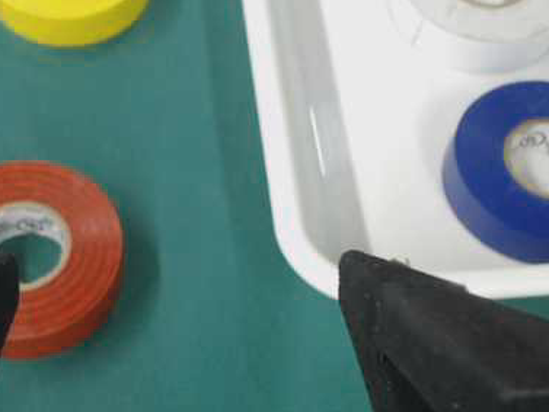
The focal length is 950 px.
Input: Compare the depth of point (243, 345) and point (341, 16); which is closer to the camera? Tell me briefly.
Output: Point (243, 345), by the look of it.
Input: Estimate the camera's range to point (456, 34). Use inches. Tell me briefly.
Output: Its depth is about 15.6 inches.
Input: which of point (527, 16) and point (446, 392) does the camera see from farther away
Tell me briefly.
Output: Point (527, 16) sits farther back.
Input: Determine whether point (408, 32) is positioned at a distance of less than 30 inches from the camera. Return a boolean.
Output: true
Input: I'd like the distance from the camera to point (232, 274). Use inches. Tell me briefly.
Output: The depth is 13.9 inches.
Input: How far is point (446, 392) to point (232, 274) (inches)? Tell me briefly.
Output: 9.7 inches or so.
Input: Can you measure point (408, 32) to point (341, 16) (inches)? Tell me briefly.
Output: The distance is about 1.2 inches.
